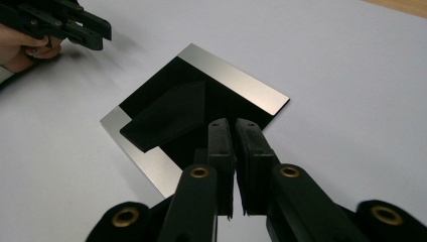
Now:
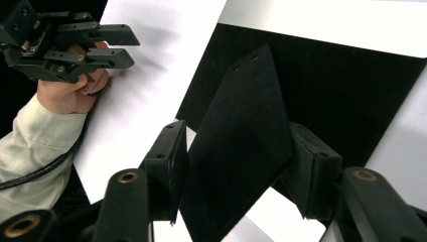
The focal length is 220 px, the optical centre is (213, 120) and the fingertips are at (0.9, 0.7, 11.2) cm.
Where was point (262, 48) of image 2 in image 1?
[200, 82]
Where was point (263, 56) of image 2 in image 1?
[199, 86]
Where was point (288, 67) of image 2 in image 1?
[212, 98]
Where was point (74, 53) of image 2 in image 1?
[51, 17]
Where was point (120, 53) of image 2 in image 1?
[96, 37]
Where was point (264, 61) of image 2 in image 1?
[199, 88]
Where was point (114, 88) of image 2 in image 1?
[61, 64]
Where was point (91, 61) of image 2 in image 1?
[66, 30]
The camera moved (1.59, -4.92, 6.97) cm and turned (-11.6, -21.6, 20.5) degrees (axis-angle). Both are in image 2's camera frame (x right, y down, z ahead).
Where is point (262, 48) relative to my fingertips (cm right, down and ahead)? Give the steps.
Match in image 1: (200, 82)
Lens distortion: small
Without the rotation = (200, 82) rotated by (11.6, 21.6, -20.5) degrees = (263, 24)
Disparity in y = 24 - 48 = -24 px
Pixels from centre = 24 - 120 = -96 px
Depth = (focal length · move down - pixels from centre · move ahead) / disparity = (220 · (-4.92) - (-96) · 6.97) / (-24) = (-1082.4 - (-669.12)) / (-24) = -413.28 / (-24) = 17.2 cm
Right of the camera = (x - centre x) · depth / focal length = (262 - 213) · 17.2 / 220 = 3.8 cm
Down from the camera = (y - centre y) · depth / focal length = (48 - 120) · 17.2 / 220 = -5.6 cm
Offset = (right, down, depth) - fingertips = (3.8, -5.6, 17.2) - (0.9, 0.7, 11.2) = (2.9, -6.3, 6.0) cm
Between the fingers? no
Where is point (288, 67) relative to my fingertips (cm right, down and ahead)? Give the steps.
Match in image 1: (212, 98)
Lens distortion: small
Without the rotation = (212, 98) rotated by (11.6, 21.6, -20.5) degrees = (282, 35)
Disparity in y = 35 - 67 = -32 px
Pixels from centre = 35 - 120 = -85 px
Depth = (focal length · move down - pixels from centre · move ahead) / disparity = (220 · (-4.92) - (-85) · 6.97) / (-32) = (-1082.4 - (-592.45)) / (-32) = -489.95 / (-32) = 15.3 cm
Right of the camera = (x - centre x) · depth / focal length = (288 - 213) · 15.3 / 220 = 5.2 cm
Down from the camera = (y - centre y) · depth / focal length = (67 - 120) · 15.3 / 220 = -3.7 cm
Offset = (right, down, depth) - fingertips = (5.2, -3.7, 15.3) - (0.9, 0.7, 11.2) = (4.3, -4.4, 4.1) cm
Between the fingers? no
